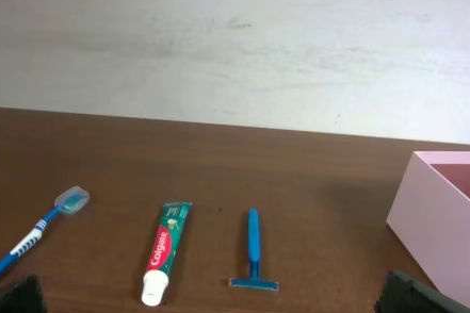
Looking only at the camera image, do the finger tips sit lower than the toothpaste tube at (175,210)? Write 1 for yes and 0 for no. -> 1.
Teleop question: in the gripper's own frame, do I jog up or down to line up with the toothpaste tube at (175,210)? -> Move down.
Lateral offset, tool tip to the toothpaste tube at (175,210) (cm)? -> Just about 4 centimetres left.
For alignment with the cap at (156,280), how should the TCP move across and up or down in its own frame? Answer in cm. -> Shift 5 centimetres left and 14 centimetres down.
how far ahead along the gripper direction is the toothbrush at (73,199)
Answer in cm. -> About 26 centimetres.
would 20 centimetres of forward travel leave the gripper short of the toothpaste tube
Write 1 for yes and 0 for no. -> 1
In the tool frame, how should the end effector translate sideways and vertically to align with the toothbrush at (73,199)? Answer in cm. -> It's 16 centimetres left and 13 centimetres down.
